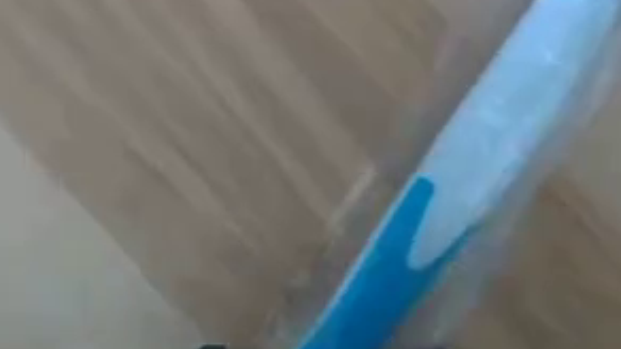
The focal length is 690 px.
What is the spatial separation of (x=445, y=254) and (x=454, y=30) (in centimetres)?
3.5

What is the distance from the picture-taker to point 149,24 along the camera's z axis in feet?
0.367

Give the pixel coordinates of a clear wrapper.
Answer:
(434, 250)

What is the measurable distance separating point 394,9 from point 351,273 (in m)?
0.042

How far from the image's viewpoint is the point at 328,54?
0.111 m

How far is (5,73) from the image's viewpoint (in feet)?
0.366

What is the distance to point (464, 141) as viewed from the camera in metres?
0.101

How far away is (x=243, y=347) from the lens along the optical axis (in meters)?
0.106

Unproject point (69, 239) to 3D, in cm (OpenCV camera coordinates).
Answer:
(-3.9, 1.0, 10.8)

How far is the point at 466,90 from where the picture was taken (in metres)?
0.110

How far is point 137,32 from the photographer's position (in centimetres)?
11.2

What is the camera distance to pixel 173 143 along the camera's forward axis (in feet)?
0.360

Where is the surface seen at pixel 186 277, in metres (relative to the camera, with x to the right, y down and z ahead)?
(-0.020, 0.016, 0.107)
